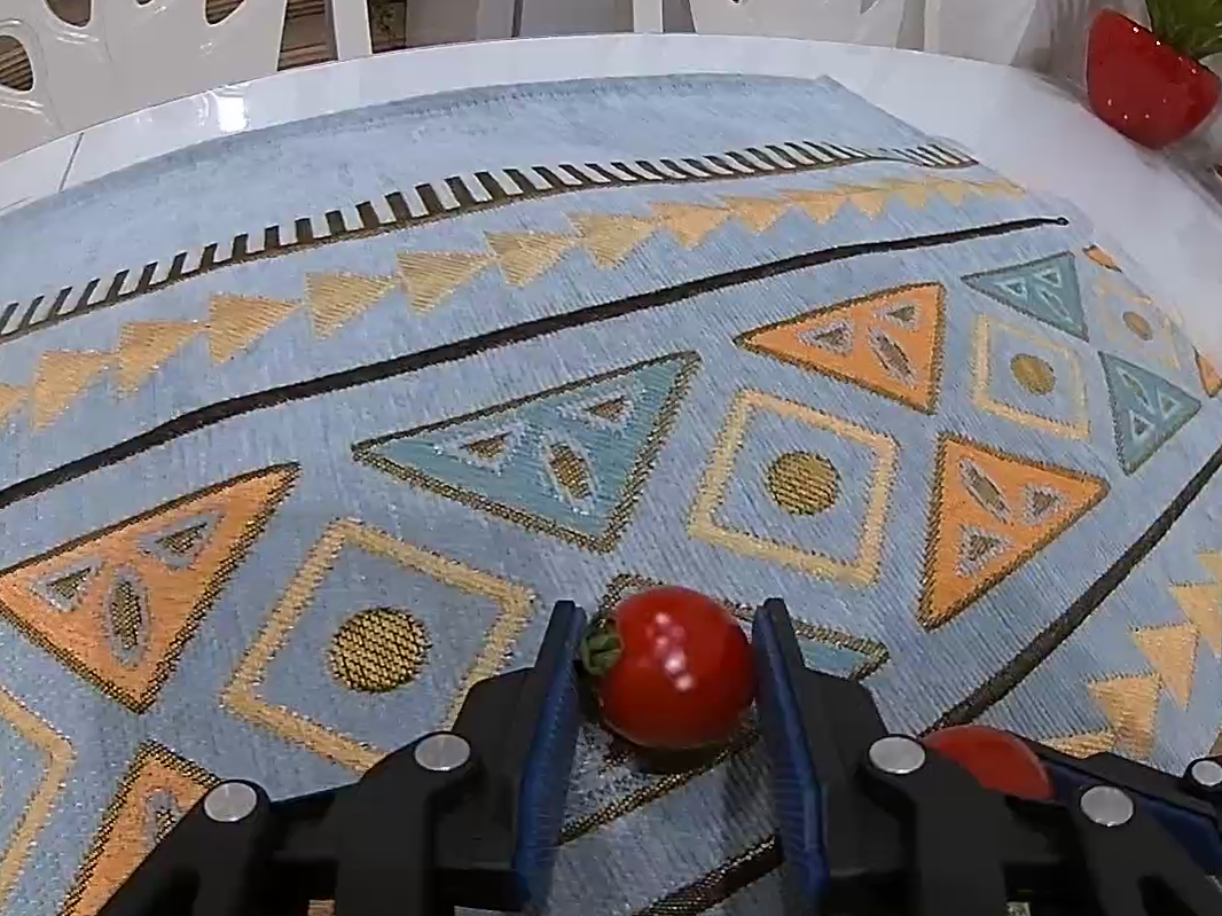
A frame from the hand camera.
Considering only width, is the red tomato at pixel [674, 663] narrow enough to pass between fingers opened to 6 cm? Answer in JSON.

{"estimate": true}

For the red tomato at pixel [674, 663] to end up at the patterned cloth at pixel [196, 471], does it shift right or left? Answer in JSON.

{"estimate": "left"}

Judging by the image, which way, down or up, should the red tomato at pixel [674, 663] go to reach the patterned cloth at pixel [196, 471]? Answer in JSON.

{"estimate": "up"}

